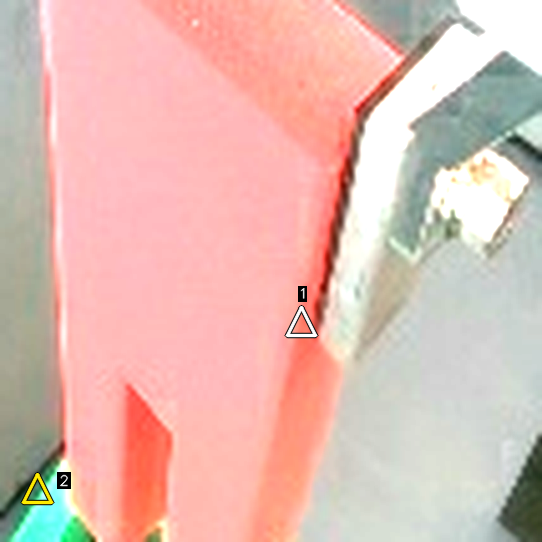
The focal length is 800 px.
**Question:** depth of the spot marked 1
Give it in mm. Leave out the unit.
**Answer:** 133

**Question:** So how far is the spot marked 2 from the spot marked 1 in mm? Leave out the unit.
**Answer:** 355

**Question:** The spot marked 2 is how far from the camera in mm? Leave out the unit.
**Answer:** 446

